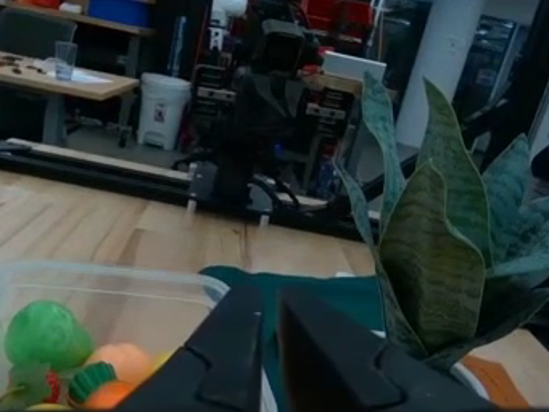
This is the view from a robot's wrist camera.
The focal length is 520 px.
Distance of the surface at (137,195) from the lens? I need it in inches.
29.7 in
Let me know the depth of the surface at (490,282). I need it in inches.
10.6 in
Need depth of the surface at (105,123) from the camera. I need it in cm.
479.0 cm
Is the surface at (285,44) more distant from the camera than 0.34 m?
yes
